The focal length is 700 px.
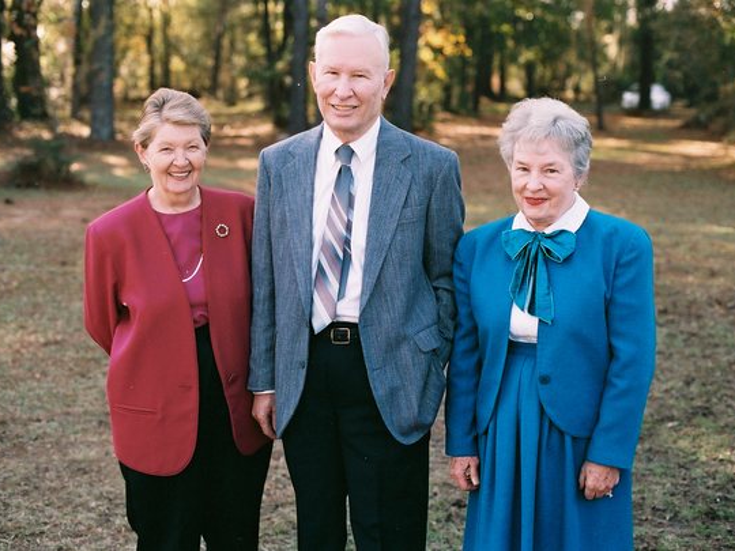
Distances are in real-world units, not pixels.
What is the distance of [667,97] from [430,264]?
3408 centimetres

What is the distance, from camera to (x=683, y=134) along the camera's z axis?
23333 mm

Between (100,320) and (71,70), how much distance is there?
14.9 m

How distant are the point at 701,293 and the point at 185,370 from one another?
21.0 feet

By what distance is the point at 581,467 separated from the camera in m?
2.37

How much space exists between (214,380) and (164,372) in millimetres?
188

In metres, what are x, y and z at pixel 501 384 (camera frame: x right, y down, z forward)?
(0.46, 0.38, 2.44)

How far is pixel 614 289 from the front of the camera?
2310 millimetres

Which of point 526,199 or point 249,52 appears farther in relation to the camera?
point 249,52

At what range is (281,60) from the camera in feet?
69.7

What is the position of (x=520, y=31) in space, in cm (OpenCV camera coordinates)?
(623, -992, 2871)

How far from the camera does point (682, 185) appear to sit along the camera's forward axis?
46.9 ft

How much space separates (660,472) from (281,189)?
9.78 ft

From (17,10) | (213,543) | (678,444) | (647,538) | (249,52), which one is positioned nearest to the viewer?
(213,543)

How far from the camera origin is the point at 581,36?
1239 inches

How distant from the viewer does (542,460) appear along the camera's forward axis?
2364mm

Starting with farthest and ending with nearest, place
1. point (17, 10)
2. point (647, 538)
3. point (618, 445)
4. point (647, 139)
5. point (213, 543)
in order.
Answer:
point (647, 139) → point (17, 10) → point (647, 538) → point (213, 543) → point (618, 445)

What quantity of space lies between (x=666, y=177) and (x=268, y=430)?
14.8 m

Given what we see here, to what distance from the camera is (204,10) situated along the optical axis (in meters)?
35.8

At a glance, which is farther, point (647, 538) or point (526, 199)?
point (647, 538)

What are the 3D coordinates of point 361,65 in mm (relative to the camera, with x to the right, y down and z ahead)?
(-22, -729, 2443)

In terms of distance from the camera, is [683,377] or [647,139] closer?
[683,377]

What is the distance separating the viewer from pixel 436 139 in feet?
68.3
